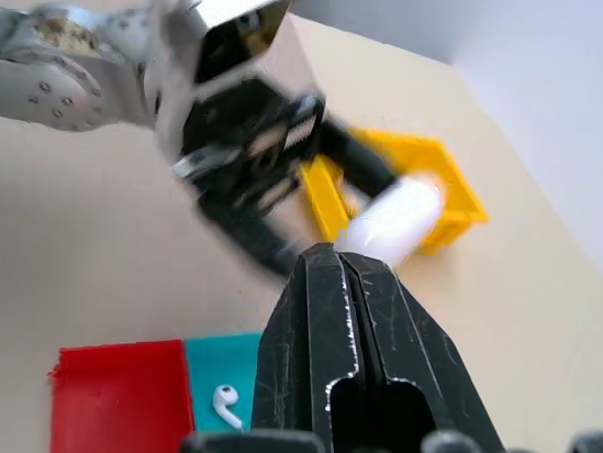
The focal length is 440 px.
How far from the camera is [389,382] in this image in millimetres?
58

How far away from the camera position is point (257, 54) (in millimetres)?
182

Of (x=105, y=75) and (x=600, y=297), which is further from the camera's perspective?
(x=600, y=297)

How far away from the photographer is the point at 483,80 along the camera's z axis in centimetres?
77.2

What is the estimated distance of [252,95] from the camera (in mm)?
199

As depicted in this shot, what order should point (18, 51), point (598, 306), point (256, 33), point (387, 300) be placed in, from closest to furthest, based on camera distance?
point (387, 300)
point (256, 33)
point (18, 51)
point (598, 306)

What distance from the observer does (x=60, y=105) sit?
0.244m

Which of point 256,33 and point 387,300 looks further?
point 256,33

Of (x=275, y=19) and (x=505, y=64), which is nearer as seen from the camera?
(x=275, y=19)

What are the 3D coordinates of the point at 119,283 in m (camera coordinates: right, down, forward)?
(-0.132, 0.041, 0.314)

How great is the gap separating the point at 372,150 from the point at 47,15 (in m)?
0.186

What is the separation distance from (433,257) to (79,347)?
357 millimetres

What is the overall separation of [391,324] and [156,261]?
0.300 m

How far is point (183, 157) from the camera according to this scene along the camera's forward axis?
199mm

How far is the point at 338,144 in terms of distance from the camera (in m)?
0.219

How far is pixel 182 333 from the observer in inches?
12.18

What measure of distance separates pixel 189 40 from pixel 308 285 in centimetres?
11.7

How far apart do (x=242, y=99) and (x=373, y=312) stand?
152 millimetres

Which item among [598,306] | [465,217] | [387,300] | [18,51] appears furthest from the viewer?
[598,306]

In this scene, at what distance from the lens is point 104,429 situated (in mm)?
252

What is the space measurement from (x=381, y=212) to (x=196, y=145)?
0.089 metres

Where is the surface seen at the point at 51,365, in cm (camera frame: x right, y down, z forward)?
(-15.4, 8.6, 26.4)

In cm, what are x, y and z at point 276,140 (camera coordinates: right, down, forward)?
(-1.1, -3.9, 19.9)
